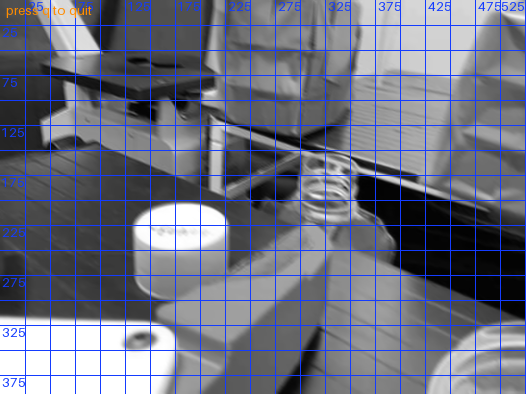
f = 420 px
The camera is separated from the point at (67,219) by 22.6 cm.
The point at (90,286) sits 17.8 cm from the camera.
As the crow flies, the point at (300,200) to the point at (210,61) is 19.8 cm.
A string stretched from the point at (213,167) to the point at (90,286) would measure 26.3 cm.
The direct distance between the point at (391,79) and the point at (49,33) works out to 50.5 cm.
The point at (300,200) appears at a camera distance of 25.3 cm.
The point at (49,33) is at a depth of 56.8 cm.
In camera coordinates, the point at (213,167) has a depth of 43.2 cm.
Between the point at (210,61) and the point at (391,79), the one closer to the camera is the point at (210,61).
